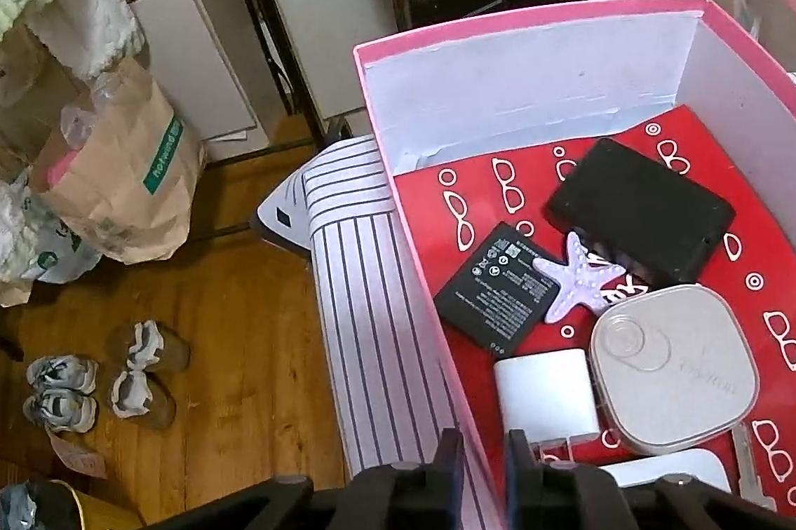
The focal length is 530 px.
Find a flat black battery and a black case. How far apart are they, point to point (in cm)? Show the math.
Flat black battery: at (496, 298), depth ≈ 26.7 cm
Black case: at (640, 214), depth ≈ 26.4 cm
Gap across the image ≈ 8.9 cm
Depth gap = 26.7 - 26.4 = 0.3 cm
Straight-line distance = √(gap across the image² + depth gap²) = √(8.9² + 0.3²) = 8.9 cm
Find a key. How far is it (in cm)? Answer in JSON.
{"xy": [749, 463], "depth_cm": 21.9}
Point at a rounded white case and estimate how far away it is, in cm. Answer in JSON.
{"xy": [675, 371], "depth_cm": 22.4}
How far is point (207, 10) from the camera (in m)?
0.841
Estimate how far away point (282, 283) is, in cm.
106.5
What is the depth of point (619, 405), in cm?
22.2
